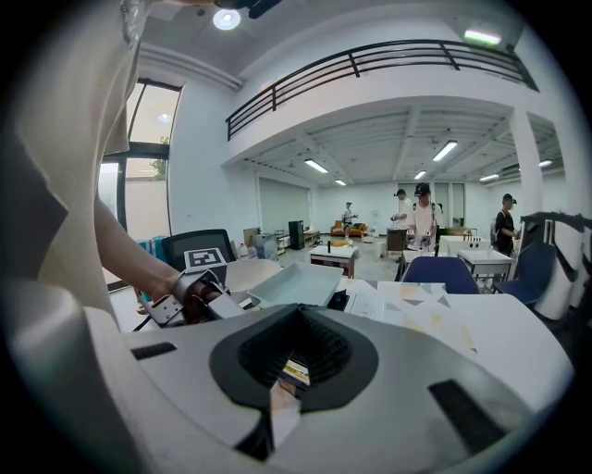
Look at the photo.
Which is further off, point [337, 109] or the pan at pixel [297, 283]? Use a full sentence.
Of point [337, 109] and the pan at pixel [297, 283], the one sitting further away is point [337, 109].
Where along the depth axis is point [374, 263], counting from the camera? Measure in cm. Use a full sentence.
The distance between the lens and point [374, 263] is 321.0 cm.
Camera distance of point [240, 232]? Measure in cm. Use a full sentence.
Point [240, 232] appears at a camera distance of 355.5 cm.
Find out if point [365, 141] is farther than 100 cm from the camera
Yes
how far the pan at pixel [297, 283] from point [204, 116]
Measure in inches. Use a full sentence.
The 3D distance between the pan at pixel [297, 283] and point [204, 116] comes to 163.6 in.
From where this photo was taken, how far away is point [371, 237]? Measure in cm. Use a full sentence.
From the viewpoint of this photo, point [371, 237] is 538.2 cm away.
